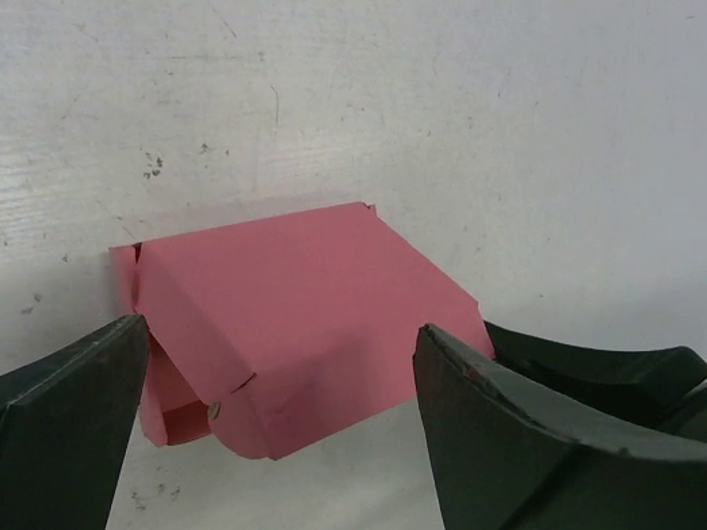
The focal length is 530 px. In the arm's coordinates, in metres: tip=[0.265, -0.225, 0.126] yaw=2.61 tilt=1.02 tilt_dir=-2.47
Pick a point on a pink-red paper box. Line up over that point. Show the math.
Pink-red paper box: at (286, 319)
Where the gripper would land: (237, 325)
Gap right in the picture ≈ 0.019 m
Gap up in the picture ≈ 0.002 m
Picture right, in the arm's axes = (cos(yaw), sin(yaw)) = (cos(2.61), sin(2.61)) = (-0.862, 0.507)
Picture up, in the arm's axes = (-sin(yaw), cos(yaw)) = (-0.507, -0.862)
Move = gap right · picture right + gap up · picture up = 0.019 · (-0.862, 0.507) + 0.002 · (-0.507, -0.862) = (-0.017, 0.008) m
New position = tip + move = (0.265, -0.225) + (-0.017, 0.008) = (0.248, -0.217) m
Length of the move = √((-0.017)² + 0.008²) = 0.019 m
Lined up already (within 0.02 m)? 0.019 < 0.02, so yes
